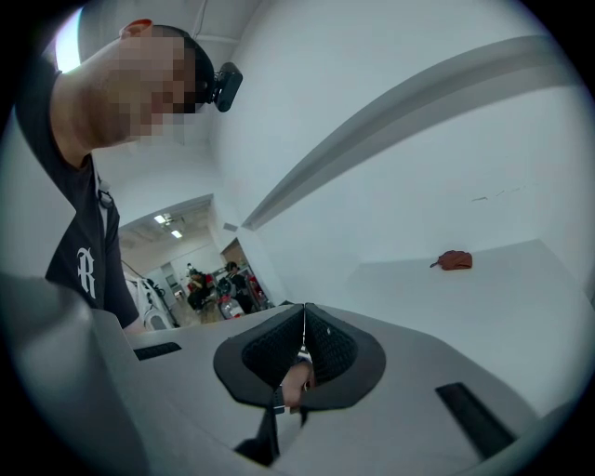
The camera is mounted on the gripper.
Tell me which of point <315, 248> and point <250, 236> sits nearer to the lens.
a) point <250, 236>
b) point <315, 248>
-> b
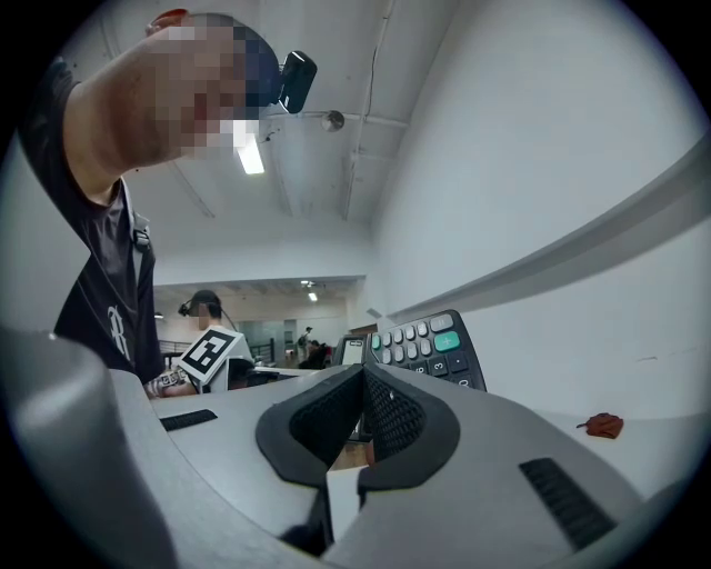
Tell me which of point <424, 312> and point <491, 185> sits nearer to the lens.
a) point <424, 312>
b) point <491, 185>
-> b
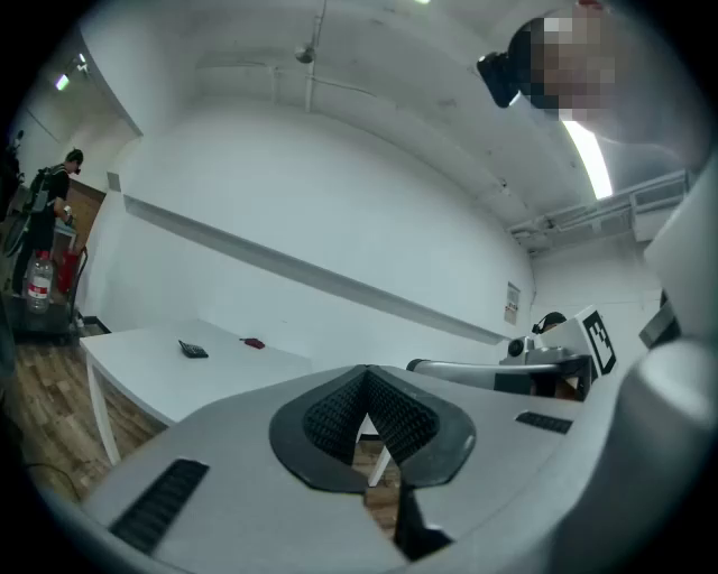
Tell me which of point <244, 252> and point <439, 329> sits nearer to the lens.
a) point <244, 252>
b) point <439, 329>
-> a
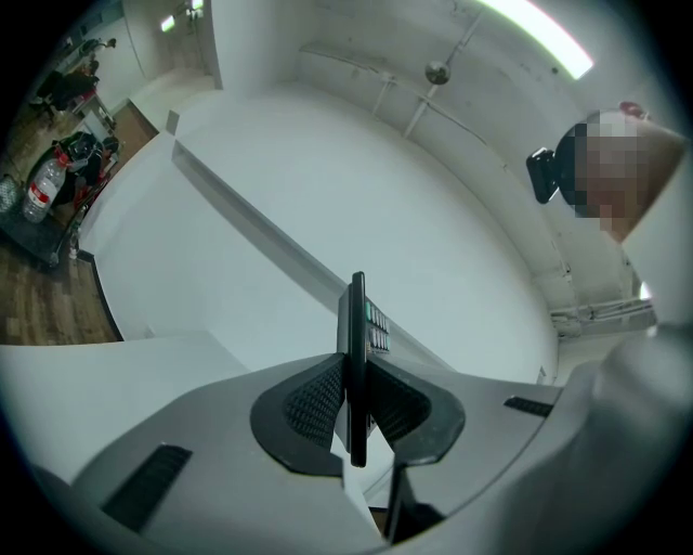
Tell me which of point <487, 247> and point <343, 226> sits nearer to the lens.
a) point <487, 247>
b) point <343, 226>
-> b
